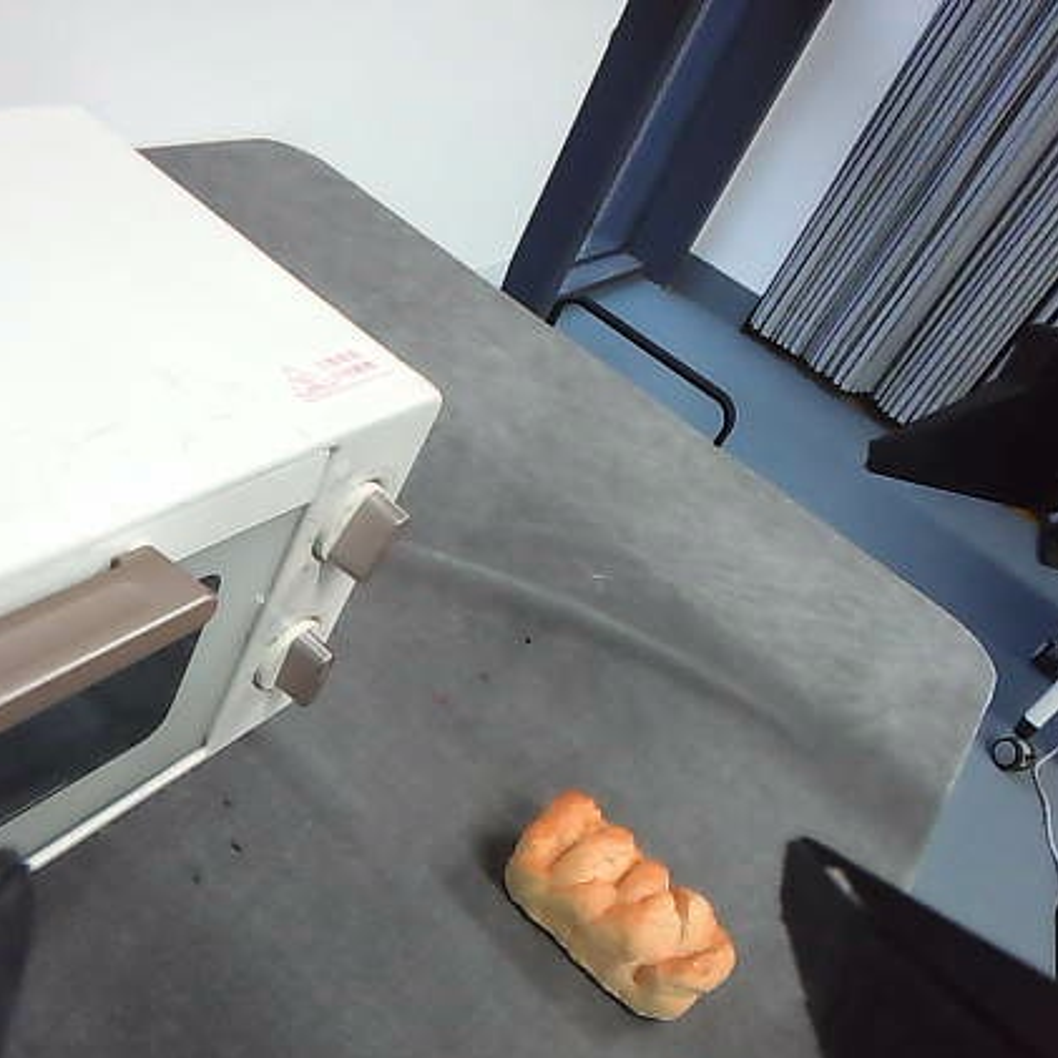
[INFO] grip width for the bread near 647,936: 5.6 cm
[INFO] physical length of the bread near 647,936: 10.1 cm
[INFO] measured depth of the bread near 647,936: 48.5 cm
